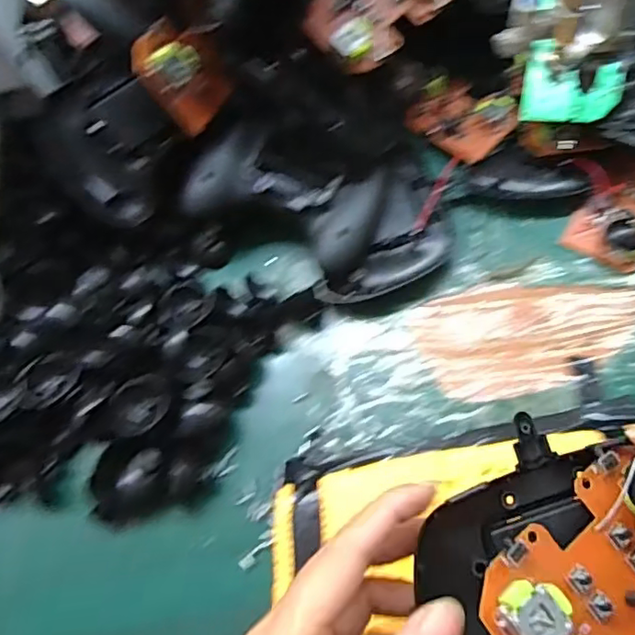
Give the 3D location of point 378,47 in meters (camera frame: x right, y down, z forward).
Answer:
(0.038, -0.166, 0.335)

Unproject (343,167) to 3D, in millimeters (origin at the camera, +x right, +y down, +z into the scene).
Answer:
(19, -97, 360)

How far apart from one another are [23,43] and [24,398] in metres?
0.20

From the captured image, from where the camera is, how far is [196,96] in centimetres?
34.3

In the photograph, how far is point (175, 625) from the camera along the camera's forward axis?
0.32 meters

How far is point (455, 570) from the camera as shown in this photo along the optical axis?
221 millimetres

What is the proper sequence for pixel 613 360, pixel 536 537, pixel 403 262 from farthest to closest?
pixel 403 262, pixel 613 360, pixel 536 537

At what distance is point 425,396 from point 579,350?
9.6cm

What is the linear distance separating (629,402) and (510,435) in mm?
72

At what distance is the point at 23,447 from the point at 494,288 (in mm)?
283

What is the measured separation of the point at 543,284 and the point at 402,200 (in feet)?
0.36

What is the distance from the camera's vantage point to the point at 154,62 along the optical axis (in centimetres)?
32.0

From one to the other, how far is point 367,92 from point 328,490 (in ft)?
0.85

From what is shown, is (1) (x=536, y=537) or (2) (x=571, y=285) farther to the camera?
(2) (x=571, y=285)

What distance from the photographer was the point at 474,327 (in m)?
0.34

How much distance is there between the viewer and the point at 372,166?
1.204 feet

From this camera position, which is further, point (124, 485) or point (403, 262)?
point (403, 262)

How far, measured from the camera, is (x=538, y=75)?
0.34m

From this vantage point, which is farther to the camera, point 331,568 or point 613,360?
point 613,360

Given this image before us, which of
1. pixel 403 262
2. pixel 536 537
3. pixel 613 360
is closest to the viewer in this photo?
pixel 536 537

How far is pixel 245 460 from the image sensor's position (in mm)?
342

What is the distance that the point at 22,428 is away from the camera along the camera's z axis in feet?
1.15

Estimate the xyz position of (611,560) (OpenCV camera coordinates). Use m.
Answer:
(0.105, 0.085, 0.198)
